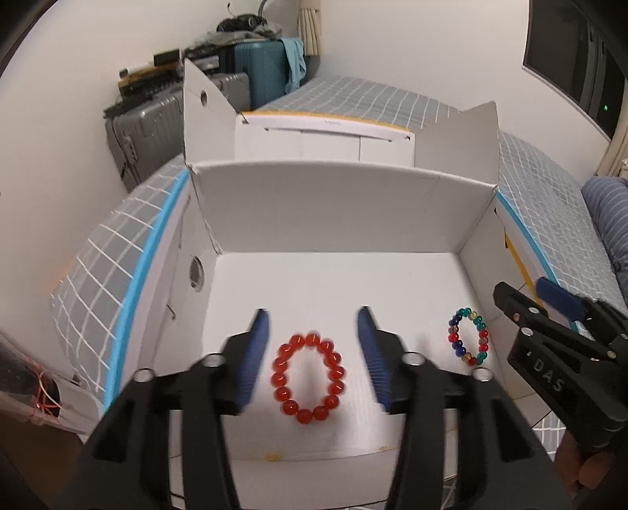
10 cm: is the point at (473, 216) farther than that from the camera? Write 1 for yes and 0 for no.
1
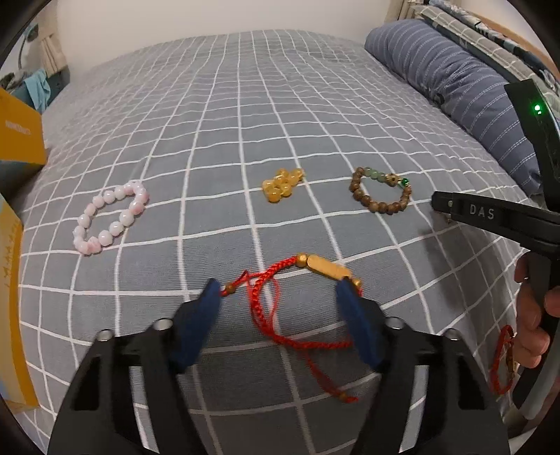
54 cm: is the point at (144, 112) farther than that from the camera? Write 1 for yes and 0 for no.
0
